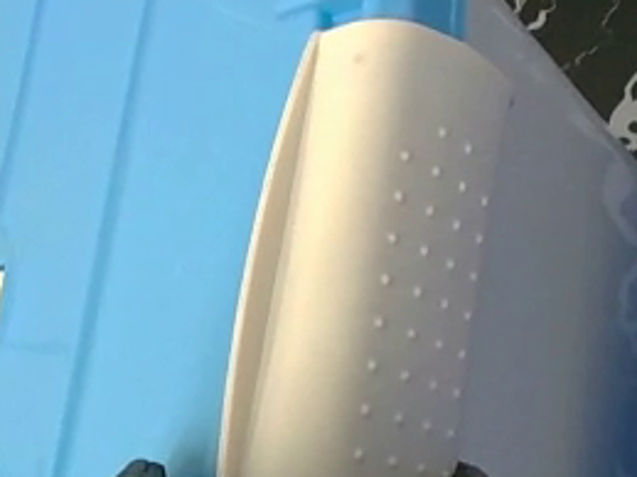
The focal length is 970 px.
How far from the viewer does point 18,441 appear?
17.5cm

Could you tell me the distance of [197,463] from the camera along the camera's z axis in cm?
14.0

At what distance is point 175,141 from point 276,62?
0.03 metres

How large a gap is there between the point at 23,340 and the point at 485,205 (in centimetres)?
9.5

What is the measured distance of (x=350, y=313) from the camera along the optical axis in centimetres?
12.6

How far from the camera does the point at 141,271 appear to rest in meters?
0.17

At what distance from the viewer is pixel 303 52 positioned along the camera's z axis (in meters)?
0.14

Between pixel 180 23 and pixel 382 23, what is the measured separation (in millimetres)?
53

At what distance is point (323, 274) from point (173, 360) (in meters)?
0.04

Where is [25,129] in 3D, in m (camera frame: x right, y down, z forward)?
(-0.061, -0.022, 0.206)

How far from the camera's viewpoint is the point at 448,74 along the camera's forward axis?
139 millimetres

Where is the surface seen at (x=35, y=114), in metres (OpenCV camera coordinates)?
(-0.058, -0.025, 0.204)

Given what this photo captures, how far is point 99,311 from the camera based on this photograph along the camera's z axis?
0.558ft

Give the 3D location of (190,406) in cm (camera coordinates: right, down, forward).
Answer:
(-2.0, 2.6, 14.6)

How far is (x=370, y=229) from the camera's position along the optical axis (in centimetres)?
12.9

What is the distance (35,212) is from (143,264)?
40mm

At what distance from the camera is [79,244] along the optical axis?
0.18 m
